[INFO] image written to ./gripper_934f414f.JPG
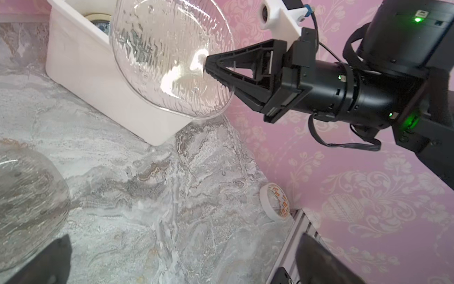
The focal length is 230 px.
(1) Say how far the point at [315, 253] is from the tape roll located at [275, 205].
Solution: Close to 617 mm.
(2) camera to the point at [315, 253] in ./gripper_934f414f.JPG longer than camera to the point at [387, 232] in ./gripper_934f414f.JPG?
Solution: no
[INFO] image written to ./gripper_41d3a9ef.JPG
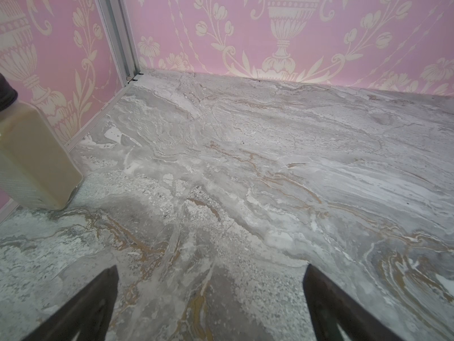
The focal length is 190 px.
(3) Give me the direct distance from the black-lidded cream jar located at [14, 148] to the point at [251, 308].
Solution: Around 197 mm.
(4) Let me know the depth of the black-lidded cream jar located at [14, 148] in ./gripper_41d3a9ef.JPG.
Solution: It's 121 mm away.
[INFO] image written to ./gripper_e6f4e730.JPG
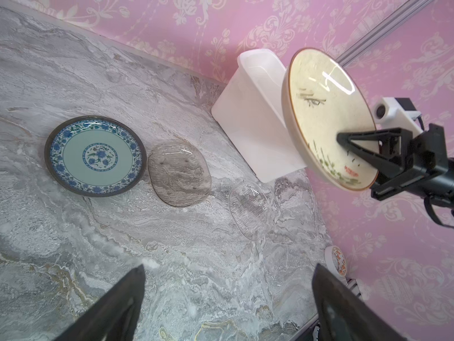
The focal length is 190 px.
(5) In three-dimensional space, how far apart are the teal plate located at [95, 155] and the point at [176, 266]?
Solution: It comes to 241 mm.
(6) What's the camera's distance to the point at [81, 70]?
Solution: About 397 mm.
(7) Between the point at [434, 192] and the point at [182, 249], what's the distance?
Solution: They're about 396 mm apart.
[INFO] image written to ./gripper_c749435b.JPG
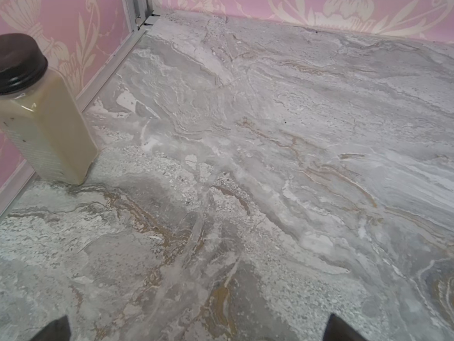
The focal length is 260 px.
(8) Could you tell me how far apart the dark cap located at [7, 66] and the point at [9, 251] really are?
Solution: roughly 130 mm
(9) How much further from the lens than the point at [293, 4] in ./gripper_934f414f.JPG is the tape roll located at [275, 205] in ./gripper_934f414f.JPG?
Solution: 404 mm, approximately.
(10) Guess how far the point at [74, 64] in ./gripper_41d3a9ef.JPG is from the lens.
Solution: 290 mm.
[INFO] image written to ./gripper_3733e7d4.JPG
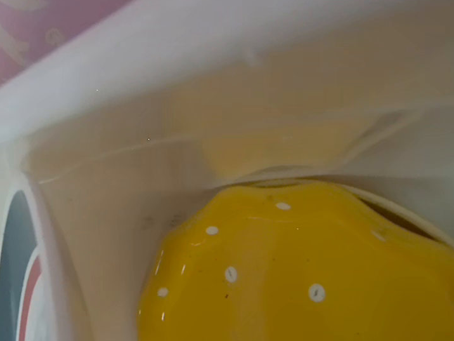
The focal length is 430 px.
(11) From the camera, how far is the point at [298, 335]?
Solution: Estimated at 213 mm.
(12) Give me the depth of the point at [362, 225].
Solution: It's about 198 mm away.
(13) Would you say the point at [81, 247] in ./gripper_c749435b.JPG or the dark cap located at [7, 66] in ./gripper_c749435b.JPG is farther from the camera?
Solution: The point at [81, 247] in ./gripper_c749435b.JPG is more distant.
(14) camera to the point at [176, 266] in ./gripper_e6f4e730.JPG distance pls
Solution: Estimated at 364 mm.
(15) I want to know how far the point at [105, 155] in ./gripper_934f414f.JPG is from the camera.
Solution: 417 mm or so.
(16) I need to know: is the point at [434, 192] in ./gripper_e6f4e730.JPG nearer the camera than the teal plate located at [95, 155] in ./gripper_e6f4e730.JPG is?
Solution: yes
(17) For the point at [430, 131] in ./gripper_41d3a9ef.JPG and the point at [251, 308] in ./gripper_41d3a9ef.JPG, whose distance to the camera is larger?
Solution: The point at [430, 131] in ./gripper_41d3a9ef.JPG sits farther back.
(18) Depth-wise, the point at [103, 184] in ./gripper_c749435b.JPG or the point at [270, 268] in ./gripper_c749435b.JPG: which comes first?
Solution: Closer: the point at [270, 268] in ./gripper_c749435b.JPG
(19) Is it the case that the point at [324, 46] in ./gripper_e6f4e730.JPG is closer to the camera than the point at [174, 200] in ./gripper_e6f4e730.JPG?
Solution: no
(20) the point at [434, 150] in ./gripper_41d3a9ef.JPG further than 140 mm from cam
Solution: yes
